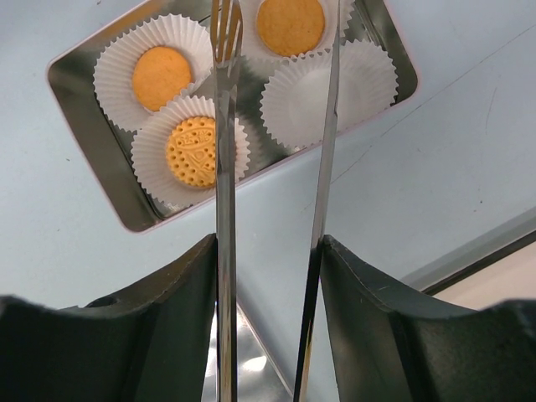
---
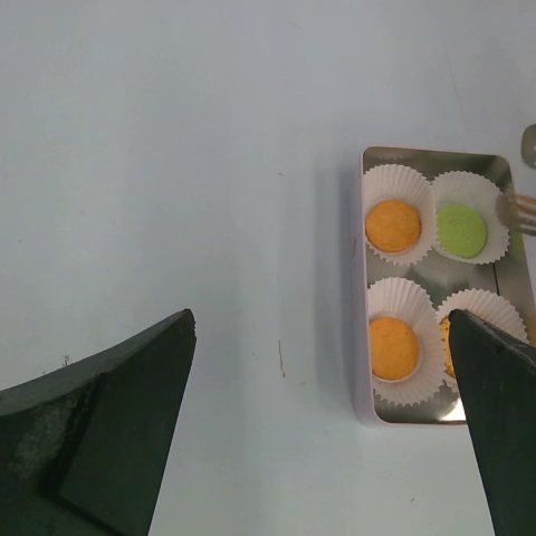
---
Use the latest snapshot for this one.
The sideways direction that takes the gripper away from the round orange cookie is left.
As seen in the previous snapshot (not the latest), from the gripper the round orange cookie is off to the left.
